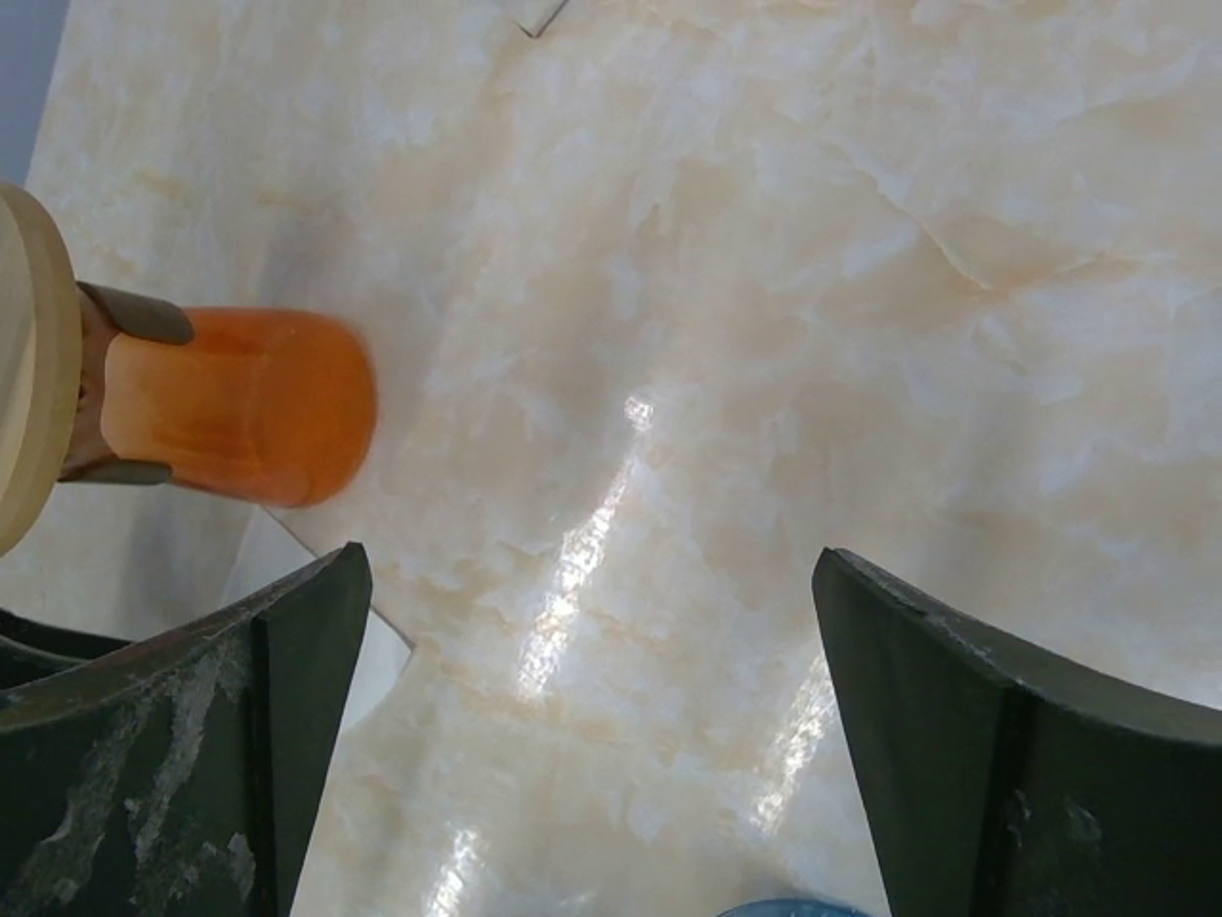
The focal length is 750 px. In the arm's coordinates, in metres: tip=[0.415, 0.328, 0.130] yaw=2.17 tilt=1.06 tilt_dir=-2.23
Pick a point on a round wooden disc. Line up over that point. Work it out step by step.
Round wooden disc: pixel (41, 310)
Spot straight below the gripper: (756, 558)
Error right in the image ≈ -0.161 m
Error up in the image ≈ 0.068 m
Image right, in the arm's axes = (cos(yaw), sin(yaw)) = (cos(2.17), sin(2.17)) = (-0.564, 0.826)
Image up, in the arm's axes = (-sin(yaw), cos(yaw)) = (-0.826, -0.564)
Move = error right × image right + error up × image up = -0.161 × (-0.564, 0.826) + 0.068 × (-0.826, -0.564) = (0.035, -0.171) m
New position = tip + move = (0.415, 0.328) + (0.035, -0.171) = (0.450, 0.157) m
Distance to move = √(0.035² + (-0.171)²) = 0.175 m
Lined up before the move (within 0.02 m)? 0.175 ≥ 0.02, so no
